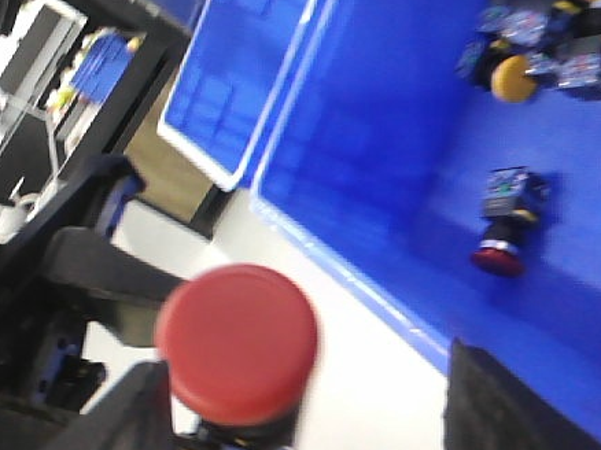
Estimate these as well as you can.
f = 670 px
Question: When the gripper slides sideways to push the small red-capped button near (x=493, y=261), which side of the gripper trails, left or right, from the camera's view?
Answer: Left.

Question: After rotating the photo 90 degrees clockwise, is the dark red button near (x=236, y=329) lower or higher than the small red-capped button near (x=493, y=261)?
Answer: Higher.

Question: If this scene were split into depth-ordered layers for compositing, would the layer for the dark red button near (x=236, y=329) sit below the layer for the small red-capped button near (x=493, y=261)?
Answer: No.

